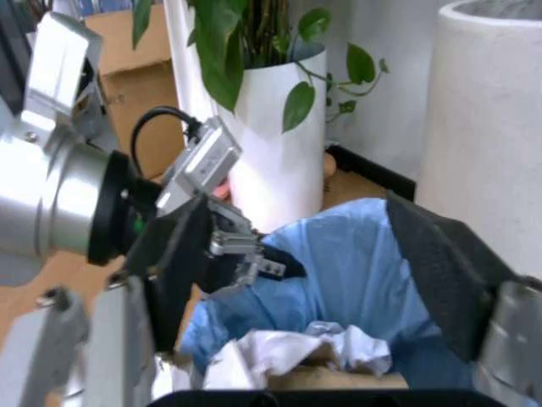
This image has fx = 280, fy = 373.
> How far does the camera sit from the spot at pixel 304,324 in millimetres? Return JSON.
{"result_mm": 323}
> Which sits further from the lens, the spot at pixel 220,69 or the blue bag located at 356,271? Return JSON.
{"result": "spot at pixel 220,69"}
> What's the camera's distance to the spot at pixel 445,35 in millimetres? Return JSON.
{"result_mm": 346}
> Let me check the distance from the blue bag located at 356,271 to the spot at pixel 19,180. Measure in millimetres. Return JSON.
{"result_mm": 298}
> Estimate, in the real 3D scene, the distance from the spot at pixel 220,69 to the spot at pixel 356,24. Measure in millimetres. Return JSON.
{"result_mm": 624}
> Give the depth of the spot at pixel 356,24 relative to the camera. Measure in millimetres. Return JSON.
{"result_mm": 1010}
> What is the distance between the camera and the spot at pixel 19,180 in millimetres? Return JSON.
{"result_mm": 192}
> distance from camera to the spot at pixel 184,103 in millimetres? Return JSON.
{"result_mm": 1150}
